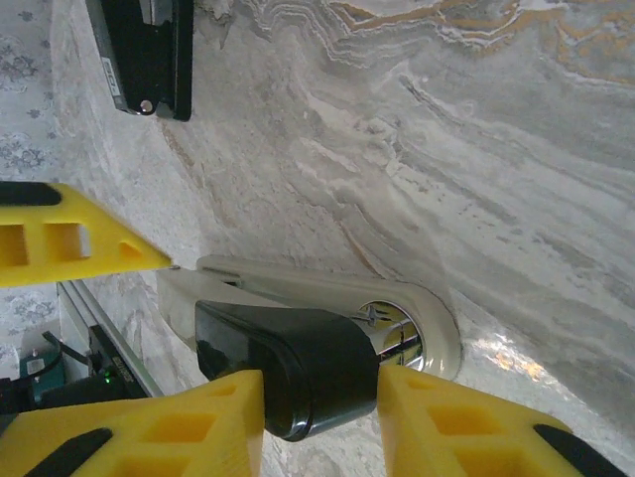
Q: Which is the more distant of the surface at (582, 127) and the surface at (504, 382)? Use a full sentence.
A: Comparing how far the surface at (582, 127) and the surface at (504, 382) are from the camera, the farther is the surface at (504, 382).
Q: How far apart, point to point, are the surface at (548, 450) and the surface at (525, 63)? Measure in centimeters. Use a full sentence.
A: The actual distance between the surface at (548, 450) and the surface at (525, 63) is close to 8.6 cm.
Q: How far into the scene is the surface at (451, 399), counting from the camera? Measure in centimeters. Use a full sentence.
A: The camera sees the surface at (451, 399) at a depth of 7.3 cm.
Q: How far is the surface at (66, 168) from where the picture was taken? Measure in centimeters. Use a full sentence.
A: The camera is separated from the surface at (66, 168) by 46.0 cm.
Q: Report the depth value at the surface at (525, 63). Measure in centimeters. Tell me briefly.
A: The surface at (525, 63) is at a depth of 9.5 cm.
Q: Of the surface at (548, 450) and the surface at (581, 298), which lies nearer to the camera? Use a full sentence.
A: Comparing how far the surface at (548, 450) and the surface at (581, 298) are from the camera, the nearer is the surface at (548, 450).
